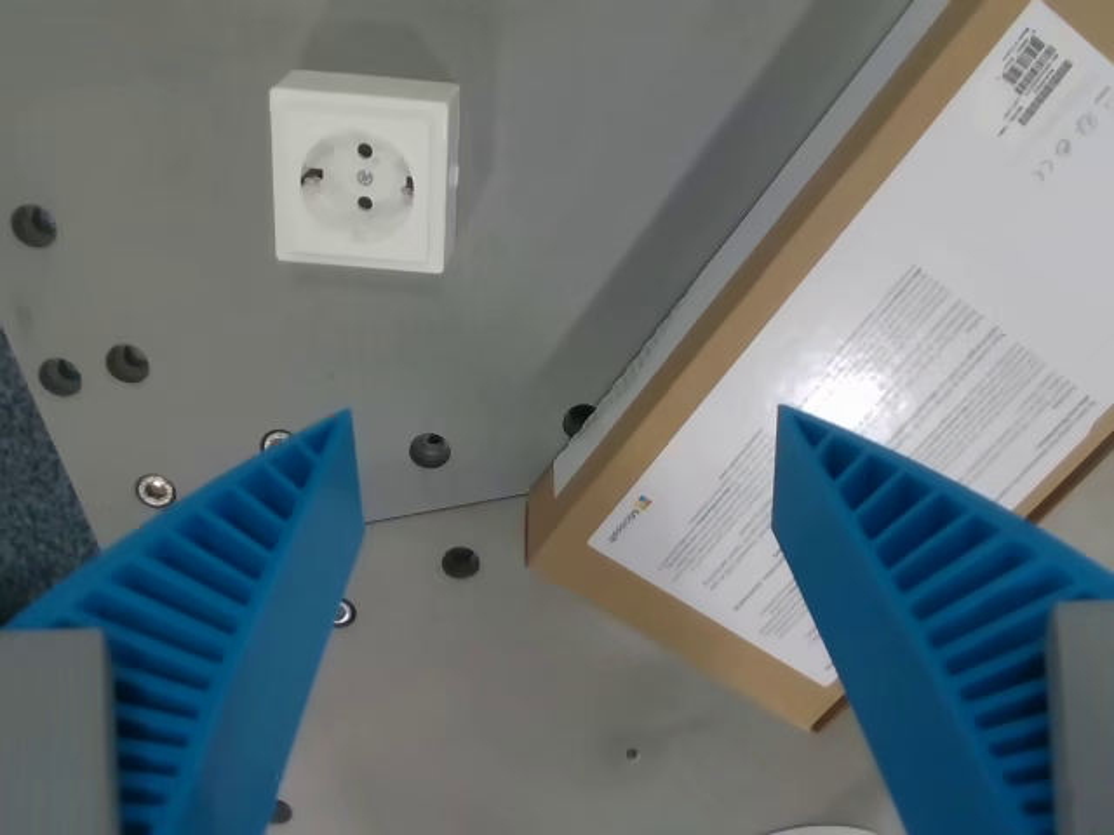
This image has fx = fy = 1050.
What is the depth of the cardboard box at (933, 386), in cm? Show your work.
Physical size ~ 15.5 cm
Opposite edges: (765, 235), (1052, 494)
Size in pixels = sqrt((1052 - 765)**2 + (494 - 235)**2) = 387 px
Depth = focal length * physical size / size in pixels = 1050 * 15.5 / 387 = 42.1 cm
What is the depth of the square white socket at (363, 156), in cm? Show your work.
Physical size ~ 6.9 cm
Opposite edges: (355, 267), (369, 77)
Size in pixels = sqrt((369 - 355)**2 + (267 - 77)**2) = 191 px
Depth = focal length * physical size / size in pixels = 1050 * 6.9 / 191 = 37.9 cm
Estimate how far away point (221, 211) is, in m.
0.426
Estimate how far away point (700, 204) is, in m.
0.429
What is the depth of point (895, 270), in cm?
37.9
